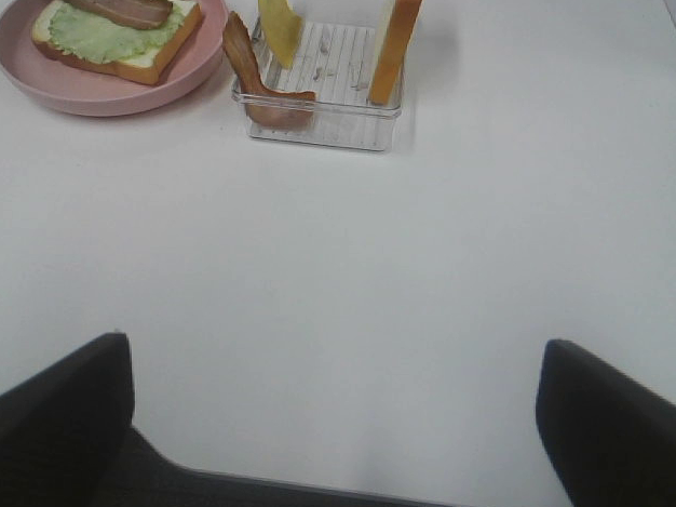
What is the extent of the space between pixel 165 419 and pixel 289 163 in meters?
0.213

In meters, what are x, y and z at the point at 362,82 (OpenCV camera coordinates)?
(0.022, -0.157, 0.492)

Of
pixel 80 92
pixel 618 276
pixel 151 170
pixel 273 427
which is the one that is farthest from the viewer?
pixel 80 92

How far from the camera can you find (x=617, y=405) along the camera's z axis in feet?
0.307

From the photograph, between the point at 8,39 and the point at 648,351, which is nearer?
the point at 648,351

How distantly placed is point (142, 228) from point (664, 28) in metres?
0.542

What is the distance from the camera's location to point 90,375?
0.100 meters

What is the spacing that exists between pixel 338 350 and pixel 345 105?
182 millimetres

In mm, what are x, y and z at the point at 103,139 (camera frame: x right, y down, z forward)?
(-192, -93, 444)

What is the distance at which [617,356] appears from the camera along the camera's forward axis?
0.352m

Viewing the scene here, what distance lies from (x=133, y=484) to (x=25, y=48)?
1.299ft

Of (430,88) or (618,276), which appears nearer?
(618,276)

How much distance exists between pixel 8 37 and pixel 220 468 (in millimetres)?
417

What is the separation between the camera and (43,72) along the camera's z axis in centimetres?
47.5

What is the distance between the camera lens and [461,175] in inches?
17.04

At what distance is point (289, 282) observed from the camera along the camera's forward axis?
375 mm

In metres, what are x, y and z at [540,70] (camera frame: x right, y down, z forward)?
(0.191, -0.172, 0.506)

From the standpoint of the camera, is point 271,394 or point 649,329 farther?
point 649,329

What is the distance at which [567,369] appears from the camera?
0.109m

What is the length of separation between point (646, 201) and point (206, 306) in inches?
13.44

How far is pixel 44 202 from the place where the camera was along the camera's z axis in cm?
40.8

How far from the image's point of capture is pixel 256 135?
445mm

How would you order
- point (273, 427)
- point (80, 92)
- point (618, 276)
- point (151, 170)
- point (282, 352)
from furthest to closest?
point (80, 92) > point (151, 170) > point (618, 276) > point (282, 352) > point (273, 427)
